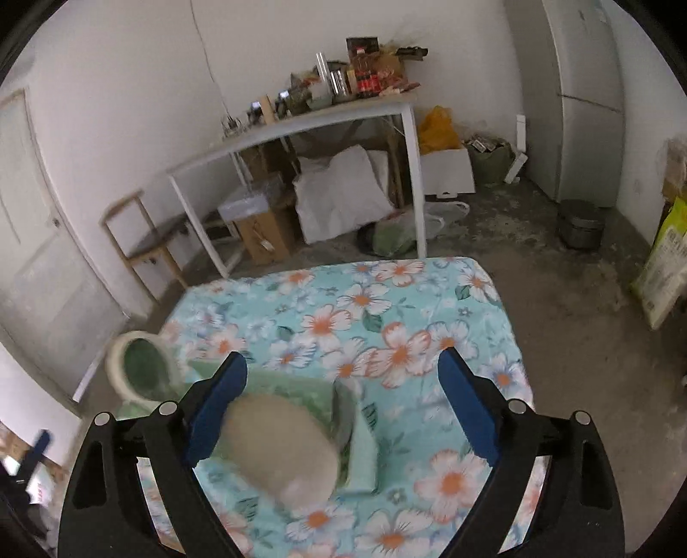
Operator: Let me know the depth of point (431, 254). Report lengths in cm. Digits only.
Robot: 118.9
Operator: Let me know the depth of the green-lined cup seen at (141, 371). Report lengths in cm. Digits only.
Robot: 16.4
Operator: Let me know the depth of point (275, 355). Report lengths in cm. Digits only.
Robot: 31.2
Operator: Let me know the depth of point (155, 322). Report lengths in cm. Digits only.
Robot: 129.4
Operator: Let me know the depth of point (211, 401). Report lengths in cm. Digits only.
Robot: 7.5
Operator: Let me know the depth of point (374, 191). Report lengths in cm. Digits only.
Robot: 138.8
